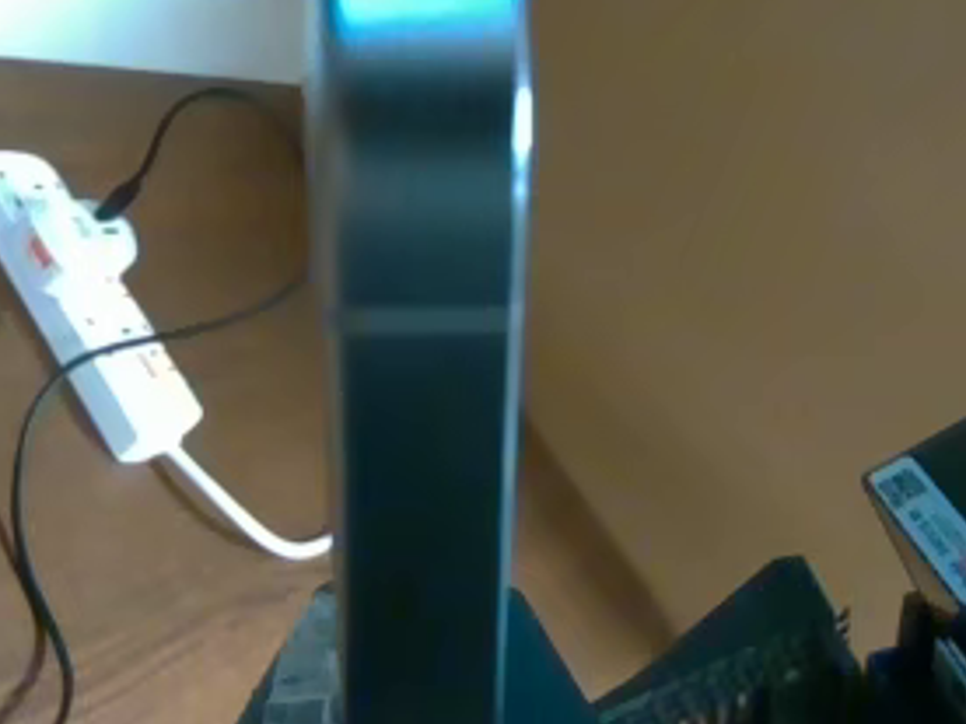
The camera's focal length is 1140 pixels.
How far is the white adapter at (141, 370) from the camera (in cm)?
67.6
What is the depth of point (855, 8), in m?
0.857
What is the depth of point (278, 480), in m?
0.727
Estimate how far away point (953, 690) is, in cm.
22.3
